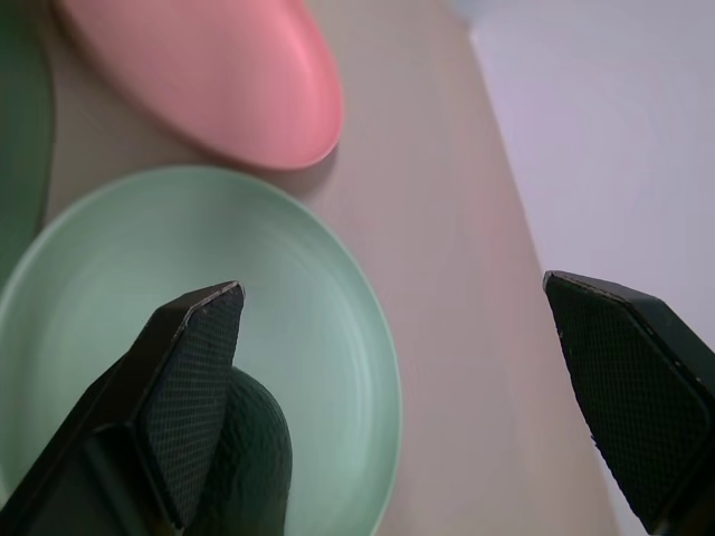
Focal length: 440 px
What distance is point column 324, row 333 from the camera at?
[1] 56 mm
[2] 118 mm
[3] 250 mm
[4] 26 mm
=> [3] 250 mm
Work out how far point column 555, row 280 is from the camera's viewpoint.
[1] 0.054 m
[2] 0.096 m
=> [2] 0.096 m
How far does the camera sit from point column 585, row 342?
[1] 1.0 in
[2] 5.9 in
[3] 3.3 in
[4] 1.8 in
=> [3] 3.3 in
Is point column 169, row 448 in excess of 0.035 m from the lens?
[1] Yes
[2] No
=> [1] Yes
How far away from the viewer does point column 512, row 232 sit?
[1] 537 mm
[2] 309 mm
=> [1] 537 mm
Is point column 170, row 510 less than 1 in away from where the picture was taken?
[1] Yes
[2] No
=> [2] No
